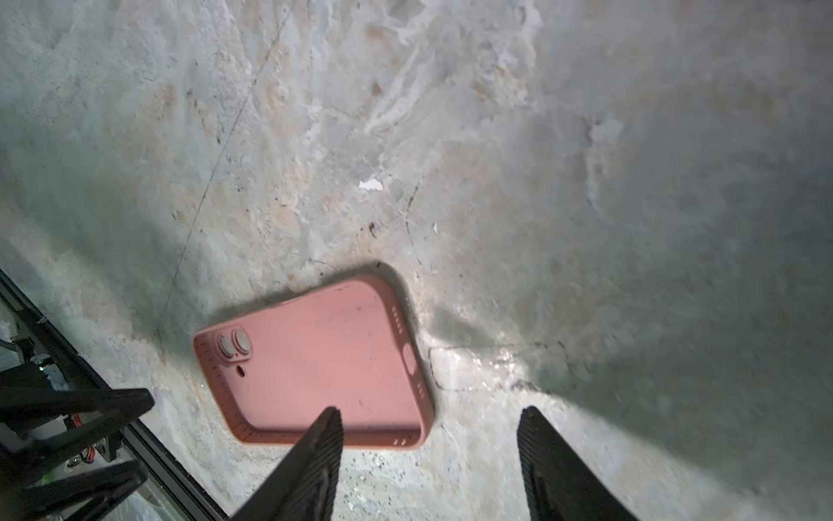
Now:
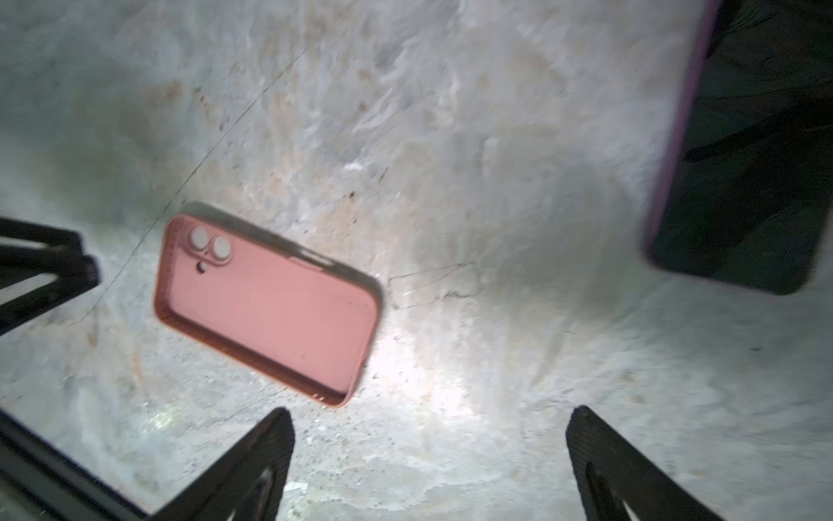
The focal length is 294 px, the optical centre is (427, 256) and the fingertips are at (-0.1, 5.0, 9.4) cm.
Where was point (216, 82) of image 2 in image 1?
[204, 79]
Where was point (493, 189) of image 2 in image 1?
[607, 222]
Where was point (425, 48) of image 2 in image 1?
out of view
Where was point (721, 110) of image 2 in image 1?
out of view
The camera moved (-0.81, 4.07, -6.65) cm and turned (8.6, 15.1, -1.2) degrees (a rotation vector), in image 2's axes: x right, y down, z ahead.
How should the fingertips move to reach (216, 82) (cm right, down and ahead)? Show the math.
Same point in image 1: (204, 79)
Lens distortion: small
Without the rotation = (204, 79) rotated by (-8.6, -15.1, 1.2) degrees = (83, 90)
Parallax in x = 83 − 216 = -133 px
Pixels from centre = 83 − 427 = -344 px
Depth = (focal length × move right − pixels from centre × move ahead) / parallax = (294 × (-0.81) − (-344) × (-6.65)) / (-133) = (-238.14 − 2287.6) / (-133) = -2525.74 / (-133) = 19.0 cm
Right of the camera ≈ -13.8 cm
Down from the camera ≈ -10.6 cm
From the fingertips = (right, down, depth) − fingertips = (-13.8, -10.6, 19.0) − (-0.1, 5.0, 9.4) = (-13.7, -15.6, 9.6) cm
Would closing now pinch that exact spot? no
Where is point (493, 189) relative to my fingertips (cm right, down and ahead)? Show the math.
Same point in image 1: (607, 222)
Lens distortion: small
Without the rotation = (607, 222) rotated by (-8.6, -15.1, 1.2) degrees = (513, 270)
Parallax in y = 270 − 189 = 81 px
Pixels from centre = 270 − 256 = 14 px
Depth = (focal length × move down − pixels from centre × move ahead) / parallax = (294 × 4.07 − 14 × (-6.65)) / 81 = (1196.58 − (-93.1)) / 81 = 1289.68 / 81 = 15.9 cm
Right of the camera ≈ 3.6 cm
Down from the camera ≈ -3.4 cm
From the fingertips = (right, down, depth) − fingertips = (3.6, -3.4, 15.9) − (-0.1, 5.0, 9.4) = (3.7, -8.4, 6.5) cm
Would closing now pinch that exact spot? no
